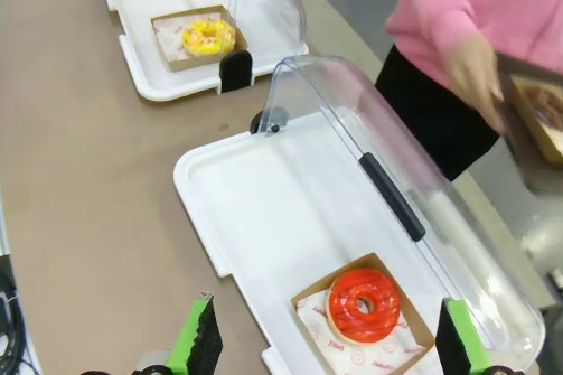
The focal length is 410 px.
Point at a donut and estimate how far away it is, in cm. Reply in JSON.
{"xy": [362, 299], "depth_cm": 47.6}
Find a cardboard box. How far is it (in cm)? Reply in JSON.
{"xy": [422, 334], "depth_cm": 47.7}
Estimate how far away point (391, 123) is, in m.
0.426
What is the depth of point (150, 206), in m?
0.503
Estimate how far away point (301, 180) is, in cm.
57.0
